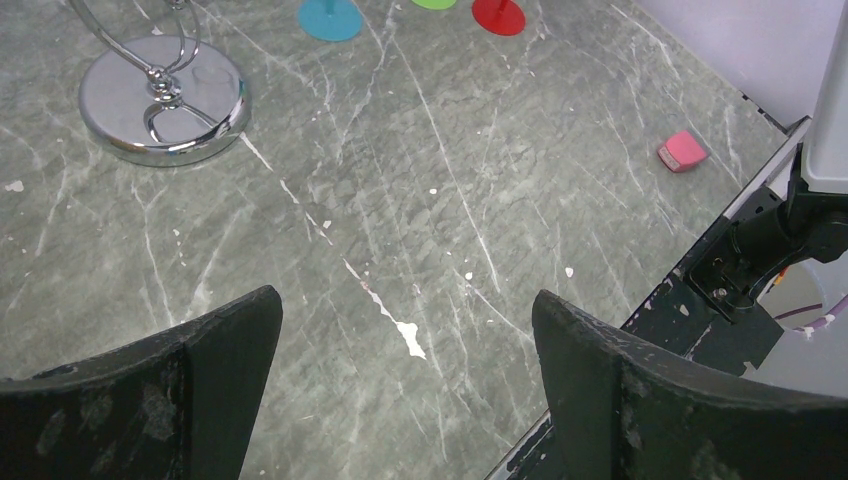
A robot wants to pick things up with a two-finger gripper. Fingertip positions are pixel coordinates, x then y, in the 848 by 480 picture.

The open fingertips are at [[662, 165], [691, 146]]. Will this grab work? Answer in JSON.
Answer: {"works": true}

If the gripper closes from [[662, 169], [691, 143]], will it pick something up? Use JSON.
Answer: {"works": true}

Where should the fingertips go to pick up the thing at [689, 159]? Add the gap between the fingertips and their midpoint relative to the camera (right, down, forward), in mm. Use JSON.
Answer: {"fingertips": [[650, 133], [696, 184]], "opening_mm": 83, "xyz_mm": [305, -103, 522]}

